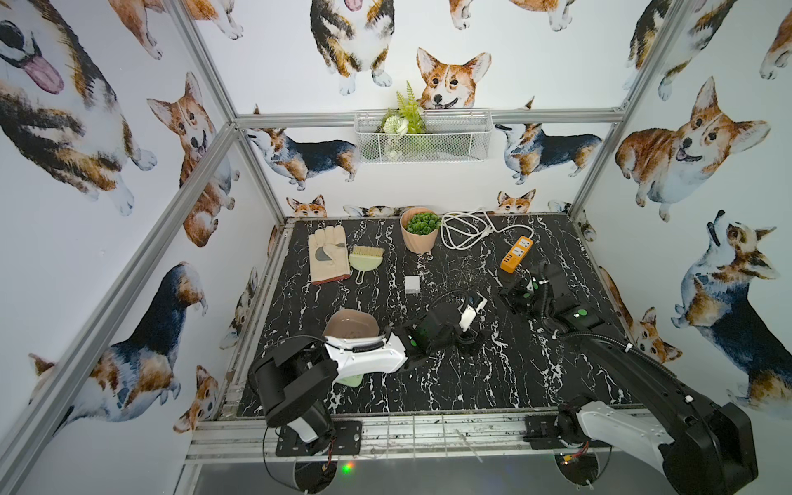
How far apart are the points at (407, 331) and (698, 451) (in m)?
0.47
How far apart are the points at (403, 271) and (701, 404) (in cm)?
79.5
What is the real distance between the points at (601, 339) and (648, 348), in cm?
53.6
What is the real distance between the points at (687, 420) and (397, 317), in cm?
69.4
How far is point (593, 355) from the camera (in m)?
0.55
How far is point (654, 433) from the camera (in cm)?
50.9
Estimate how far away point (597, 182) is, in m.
1.12
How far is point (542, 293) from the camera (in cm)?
61.2
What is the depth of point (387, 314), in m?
0.97
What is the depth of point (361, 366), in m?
0.53
